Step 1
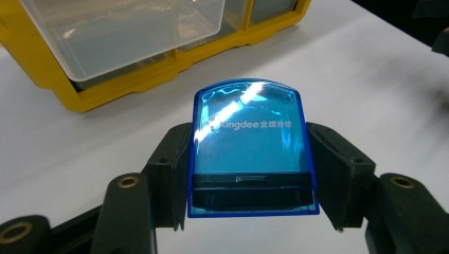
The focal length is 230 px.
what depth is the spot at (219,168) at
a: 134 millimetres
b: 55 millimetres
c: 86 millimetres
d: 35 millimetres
c
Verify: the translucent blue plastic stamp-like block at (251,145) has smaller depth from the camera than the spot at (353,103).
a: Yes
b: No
a
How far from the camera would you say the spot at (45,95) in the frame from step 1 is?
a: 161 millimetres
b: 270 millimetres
b
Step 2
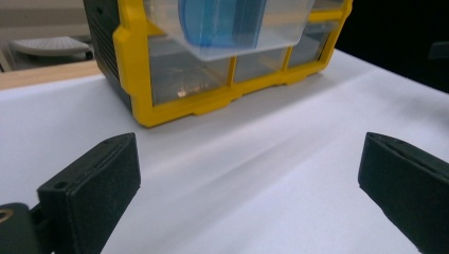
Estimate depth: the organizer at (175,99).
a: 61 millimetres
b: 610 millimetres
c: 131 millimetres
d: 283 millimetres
d
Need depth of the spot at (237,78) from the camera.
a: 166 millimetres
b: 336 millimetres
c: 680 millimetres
b
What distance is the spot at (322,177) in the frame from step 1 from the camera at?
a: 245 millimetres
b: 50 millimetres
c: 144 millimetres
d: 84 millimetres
d
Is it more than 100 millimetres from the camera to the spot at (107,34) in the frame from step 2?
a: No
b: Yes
b
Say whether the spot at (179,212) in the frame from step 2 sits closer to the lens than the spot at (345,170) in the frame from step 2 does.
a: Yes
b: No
a
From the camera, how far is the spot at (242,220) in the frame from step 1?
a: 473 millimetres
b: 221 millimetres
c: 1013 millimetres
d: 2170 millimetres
b
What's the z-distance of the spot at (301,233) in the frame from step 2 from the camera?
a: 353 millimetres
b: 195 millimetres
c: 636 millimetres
b
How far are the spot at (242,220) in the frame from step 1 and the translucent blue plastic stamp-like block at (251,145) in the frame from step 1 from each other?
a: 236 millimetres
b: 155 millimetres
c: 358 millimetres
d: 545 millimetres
b
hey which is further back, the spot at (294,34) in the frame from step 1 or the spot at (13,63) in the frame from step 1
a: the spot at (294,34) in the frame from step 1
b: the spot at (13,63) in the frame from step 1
a
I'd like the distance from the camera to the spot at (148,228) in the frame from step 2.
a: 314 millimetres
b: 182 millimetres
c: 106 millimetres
b
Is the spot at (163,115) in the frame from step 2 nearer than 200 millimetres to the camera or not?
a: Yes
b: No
b
